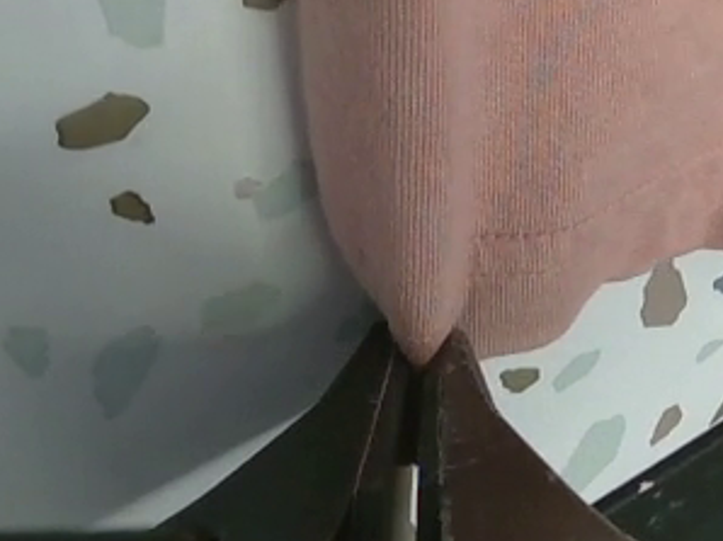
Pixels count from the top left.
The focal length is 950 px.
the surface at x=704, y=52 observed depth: 147 mm
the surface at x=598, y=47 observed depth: 134 mm
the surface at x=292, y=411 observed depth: 151 mm
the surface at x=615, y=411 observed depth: 199 mm
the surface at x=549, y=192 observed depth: 143 mm
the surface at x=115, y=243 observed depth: 120 mm
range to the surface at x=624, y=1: 132 mm
